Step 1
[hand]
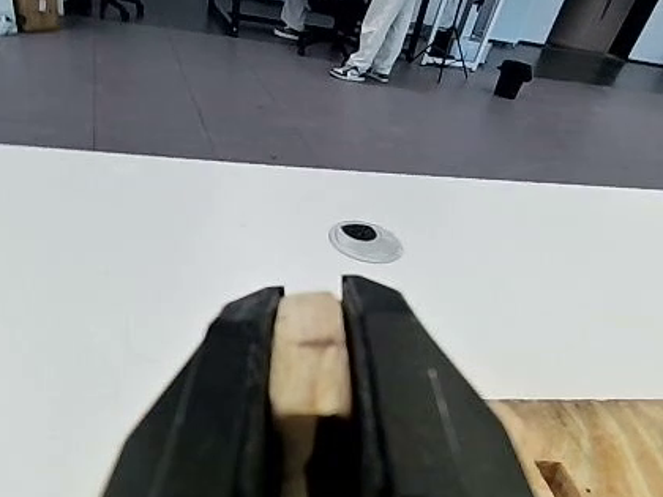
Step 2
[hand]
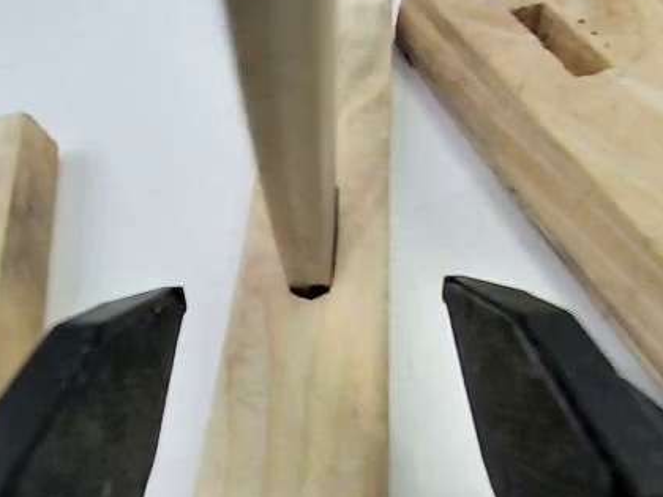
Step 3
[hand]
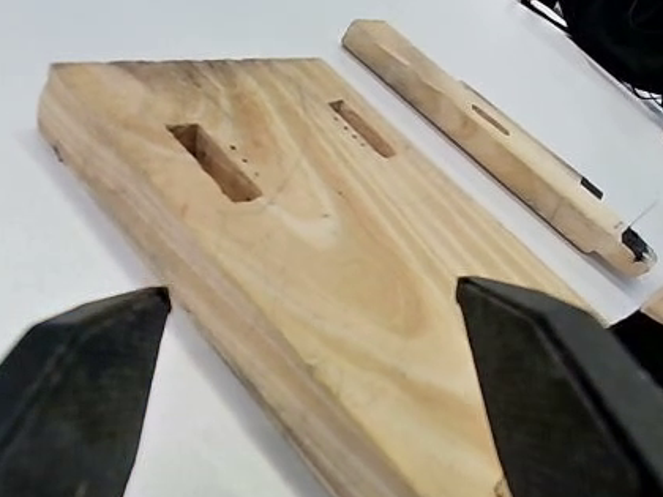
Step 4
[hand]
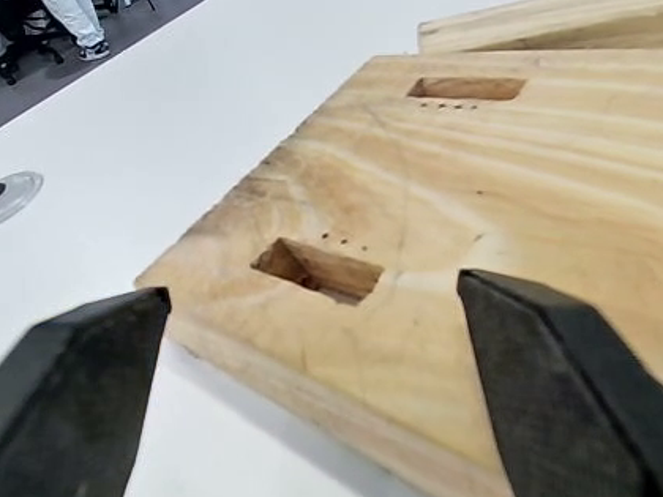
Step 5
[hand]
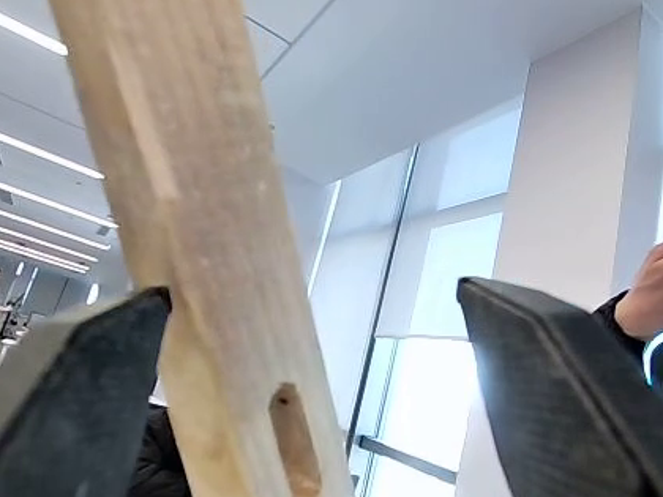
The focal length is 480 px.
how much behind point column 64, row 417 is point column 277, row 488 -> 0.050 meters
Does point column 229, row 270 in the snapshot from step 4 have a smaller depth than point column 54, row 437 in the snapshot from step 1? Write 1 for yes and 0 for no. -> 1
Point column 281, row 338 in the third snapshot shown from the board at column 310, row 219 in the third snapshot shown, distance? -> 0.057 meters
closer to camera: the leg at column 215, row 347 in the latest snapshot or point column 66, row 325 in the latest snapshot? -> point column 66, row 325 in the latest snapshot
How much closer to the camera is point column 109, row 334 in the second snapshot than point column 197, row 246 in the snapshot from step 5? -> 0.036 meters
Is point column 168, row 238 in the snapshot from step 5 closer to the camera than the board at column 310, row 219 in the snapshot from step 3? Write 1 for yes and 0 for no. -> 1
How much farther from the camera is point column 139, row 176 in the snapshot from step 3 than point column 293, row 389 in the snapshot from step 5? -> 0.035 meters
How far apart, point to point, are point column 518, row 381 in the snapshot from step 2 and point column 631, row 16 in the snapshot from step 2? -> 0.155 meters
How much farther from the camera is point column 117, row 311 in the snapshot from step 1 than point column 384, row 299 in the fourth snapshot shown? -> 0.159 meters
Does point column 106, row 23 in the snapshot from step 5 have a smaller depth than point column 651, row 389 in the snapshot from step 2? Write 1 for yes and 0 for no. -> 1
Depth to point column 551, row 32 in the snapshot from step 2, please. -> 0.172 meters
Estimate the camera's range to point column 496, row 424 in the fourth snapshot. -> 0.079 meters
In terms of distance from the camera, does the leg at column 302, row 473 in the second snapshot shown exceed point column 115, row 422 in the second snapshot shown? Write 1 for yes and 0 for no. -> 1
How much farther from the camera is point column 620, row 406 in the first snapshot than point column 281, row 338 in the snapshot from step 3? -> 0.128 meters
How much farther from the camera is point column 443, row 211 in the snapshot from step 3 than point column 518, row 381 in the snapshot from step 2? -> 0.168 meters
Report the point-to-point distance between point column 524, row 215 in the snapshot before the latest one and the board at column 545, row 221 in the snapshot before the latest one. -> 0.005 meters
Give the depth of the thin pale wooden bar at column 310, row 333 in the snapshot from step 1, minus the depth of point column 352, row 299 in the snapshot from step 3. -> -0.083 meters
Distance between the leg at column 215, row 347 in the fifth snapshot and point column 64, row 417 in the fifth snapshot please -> 0.040 meters
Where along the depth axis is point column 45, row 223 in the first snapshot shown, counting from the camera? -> 0.320 meters
